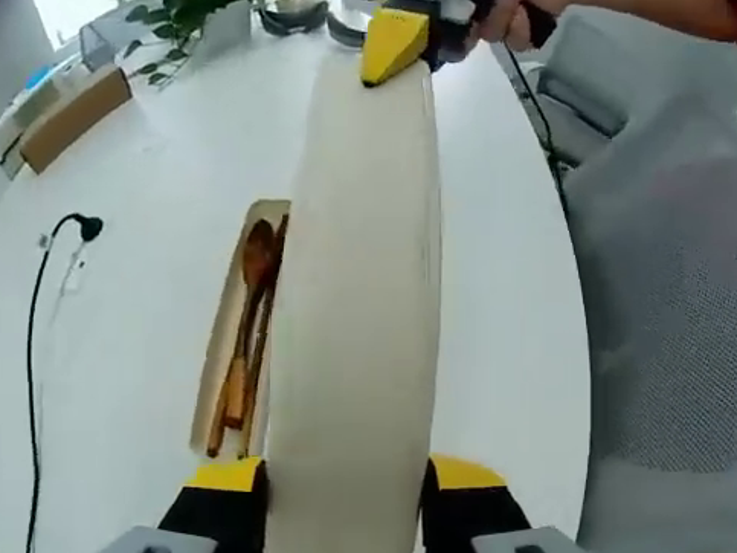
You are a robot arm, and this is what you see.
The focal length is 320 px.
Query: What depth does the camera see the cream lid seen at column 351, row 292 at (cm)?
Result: 10.2
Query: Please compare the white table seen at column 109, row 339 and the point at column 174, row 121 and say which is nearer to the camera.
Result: white table seen at column 109, row 339
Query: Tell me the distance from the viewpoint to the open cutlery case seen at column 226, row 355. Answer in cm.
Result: 23.8
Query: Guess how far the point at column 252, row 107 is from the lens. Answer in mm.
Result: 440
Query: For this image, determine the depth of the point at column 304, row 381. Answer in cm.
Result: 9.6
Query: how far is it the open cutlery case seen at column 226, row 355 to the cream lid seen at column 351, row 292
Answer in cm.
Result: 18.3
